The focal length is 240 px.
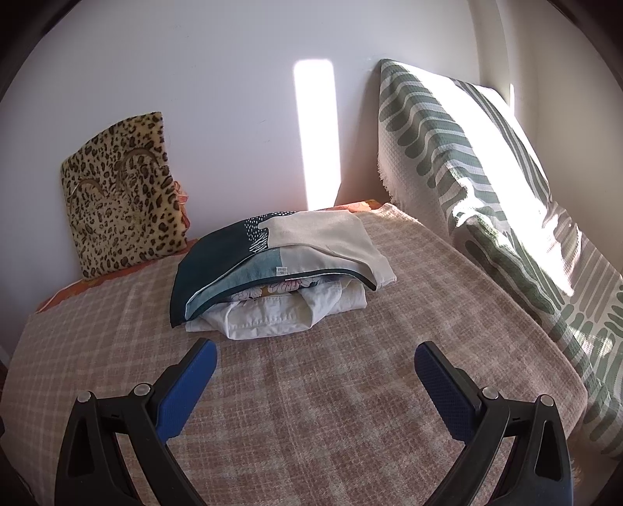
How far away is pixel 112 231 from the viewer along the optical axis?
43.4 cm

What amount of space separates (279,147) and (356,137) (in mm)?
222

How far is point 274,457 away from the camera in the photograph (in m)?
0.164

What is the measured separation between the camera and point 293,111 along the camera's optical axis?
512 mm

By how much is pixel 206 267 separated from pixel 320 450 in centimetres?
27.4

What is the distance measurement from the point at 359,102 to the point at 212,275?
58.9 cm

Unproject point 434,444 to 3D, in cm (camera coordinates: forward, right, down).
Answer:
(15.5, 11.0, 15.9)

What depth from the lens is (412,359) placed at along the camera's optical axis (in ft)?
0.766

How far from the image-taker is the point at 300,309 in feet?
0.897

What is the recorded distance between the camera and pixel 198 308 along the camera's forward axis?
0.259 m

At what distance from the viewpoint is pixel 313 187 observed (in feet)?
2.148

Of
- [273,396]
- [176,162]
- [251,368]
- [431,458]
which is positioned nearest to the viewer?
[431,458]

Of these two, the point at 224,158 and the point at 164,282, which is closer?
the point at 164,282

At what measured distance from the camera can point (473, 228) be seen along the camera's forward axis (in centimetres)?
39.3

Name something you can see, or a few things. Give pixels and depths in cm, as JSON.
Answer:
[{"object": "leopard cushion", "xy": [121, 195], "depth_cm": 42.0}, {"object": "blanket", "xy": [312, 409], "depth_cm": 20.3}]

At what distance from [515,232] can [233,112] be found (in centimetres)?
79.0

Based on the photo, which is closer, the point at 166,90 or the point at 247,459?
the point at 247,459

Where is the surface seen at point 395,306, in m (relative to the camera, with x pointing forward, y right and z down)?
(0.303, 0.108, 0.047)
